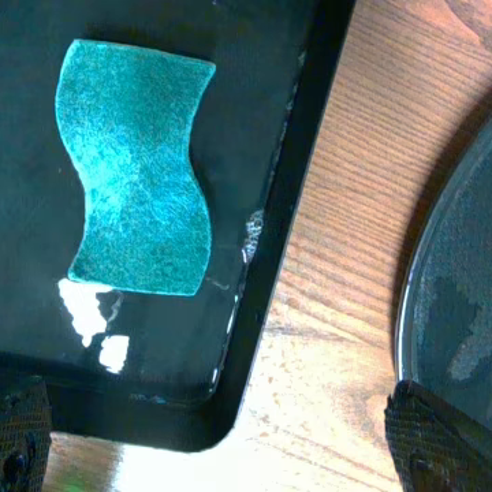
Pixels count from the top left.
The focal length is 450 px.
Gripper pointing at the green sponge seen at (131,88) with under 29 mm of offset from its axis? no
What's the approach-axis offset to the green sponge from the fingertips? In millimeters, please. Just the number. 152
